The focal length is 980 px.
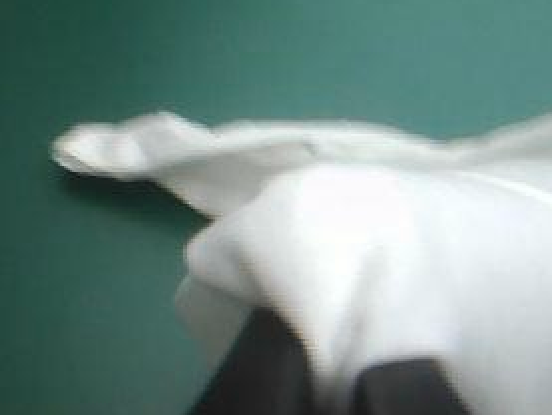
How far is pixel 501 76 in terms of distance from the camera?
60.5cm

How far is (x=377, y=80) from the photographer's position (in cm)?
59.9

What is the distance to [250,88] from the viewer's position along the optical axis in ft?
1.94

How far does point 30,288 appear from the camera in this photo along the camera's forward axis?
1.729 feet

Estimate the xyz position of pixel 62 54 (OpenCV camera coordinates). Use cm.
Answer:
(-12.8, -9.2, 59.3)

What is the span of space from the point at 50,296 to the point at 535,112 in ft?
0.98

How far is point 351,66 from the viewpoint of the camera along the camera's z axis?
0.60m

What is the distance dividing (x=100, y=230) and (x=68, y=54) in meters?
0.12

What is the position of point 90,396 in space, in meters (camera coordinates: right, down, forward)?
(-0.090, 0.091, 0.502)

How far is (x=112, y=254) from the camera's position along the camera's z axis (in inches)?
21.14

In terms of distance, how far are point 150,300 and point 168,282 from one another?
1.3cm

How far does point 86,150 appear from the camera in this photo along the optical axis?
1.756 feet

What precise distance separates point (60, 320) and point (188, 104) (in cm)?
14.5

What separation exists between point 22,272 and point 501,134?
0.28 m

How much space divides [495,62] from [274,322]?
53.2 centimetres

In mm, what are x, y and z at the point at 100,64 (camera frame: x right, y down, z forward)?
(-105, -86, 591)

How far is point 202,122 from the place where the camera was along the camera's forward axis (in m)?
0.58

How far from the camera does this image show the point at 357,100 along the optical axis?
591 mm
